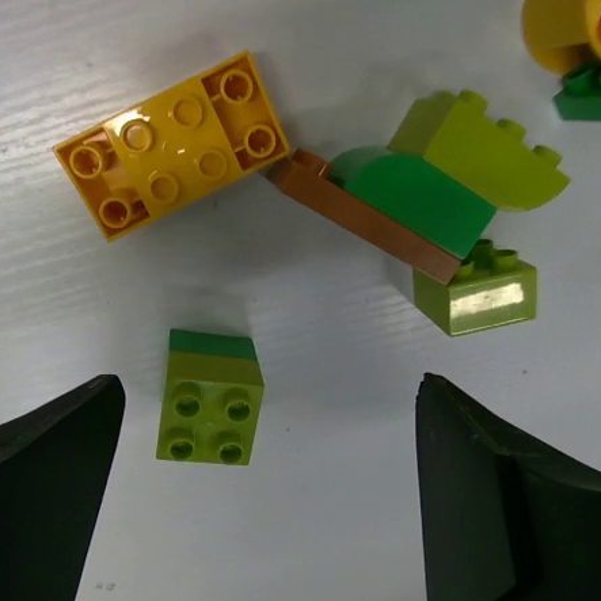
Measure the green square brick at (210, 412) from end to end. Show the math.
True size ≈ 3.6 cm
Endpoints: (204, 462), (218, 355)
Apparent size = √((218 − 204)² + (462 − 355)²) = 108 px
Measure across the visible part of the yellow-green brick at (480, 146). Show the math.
True size ≈ 5.5 cm
Endpoints: (410, 108), (561, 191)
Apparent size = √((561 − 410)² + (191 − 108)²) = 172 px
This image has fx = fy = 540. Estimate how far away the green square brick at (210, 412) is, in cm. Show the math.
Depth = focal length × true size ÷ apparent size = 540 × 3.6 ÷ 108 = 18.0 cm
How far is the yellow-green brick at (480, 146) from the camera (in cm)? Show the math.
Depth = focal length × true size ÷ apparent size = 540 × 5.5 ÷ 172 = 17.3 cm
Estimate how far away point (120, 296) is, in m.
0.192
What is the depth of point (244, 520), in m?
0.239
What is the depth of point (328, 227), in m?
0.193
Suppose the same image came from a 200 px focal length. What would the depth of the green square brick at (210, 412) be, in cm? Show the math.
Depth = focal length × true size ÷ apparent size = 200 × 3.6 ÷ 108 = 6.7 cm
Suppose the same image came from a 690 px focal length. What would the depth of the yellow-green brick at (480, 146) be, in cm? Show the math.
Depth = focal length × true size ÷ apparent size = 690 × 5.5 ÷ 172 = 22.1 cm
